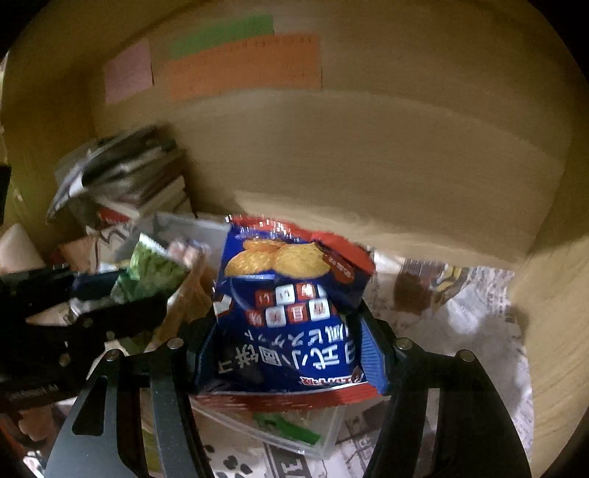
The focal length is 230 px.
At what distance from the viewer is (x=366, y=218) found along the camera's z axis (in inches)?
10.21

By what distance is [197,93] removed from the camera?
21.7 centimetres

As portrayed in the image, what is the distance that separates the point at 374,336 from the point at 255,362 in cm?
4.8

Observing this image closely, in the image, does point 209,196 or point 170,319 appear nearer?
point 170,319

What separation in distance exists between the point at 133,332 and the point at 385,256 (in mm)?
274

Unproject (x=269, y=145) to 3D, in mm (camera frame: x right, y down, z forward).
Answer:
(-22, -113, 241)

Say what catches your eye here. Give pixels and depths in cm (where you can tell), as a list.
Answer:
- clear plastic box (324, 434)
- green packet (151, 272): 12.0 cm

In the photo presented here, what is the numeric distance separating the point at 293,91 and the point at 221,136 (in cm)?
10.8

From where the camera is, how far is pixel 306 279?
0.291 ft

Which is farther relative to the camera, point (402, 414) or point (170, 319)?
point (170, 319)

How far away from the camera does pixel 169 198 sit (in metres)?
0.278

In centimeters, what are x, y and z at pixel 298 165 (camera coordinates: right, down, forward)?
(1.1, -8.9, 24.6)

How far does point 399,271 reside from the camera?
257 millimetres

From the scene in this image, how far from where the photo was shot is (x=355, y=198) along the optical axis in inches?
9.78

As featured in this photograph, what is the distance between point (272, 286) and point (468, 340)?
24.5 cm

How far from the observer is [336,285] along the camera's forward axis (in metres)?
0.090

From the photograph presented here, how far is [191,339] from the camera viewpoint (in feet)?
0.251

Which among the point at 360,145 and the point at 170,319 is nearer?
the point at 170,319
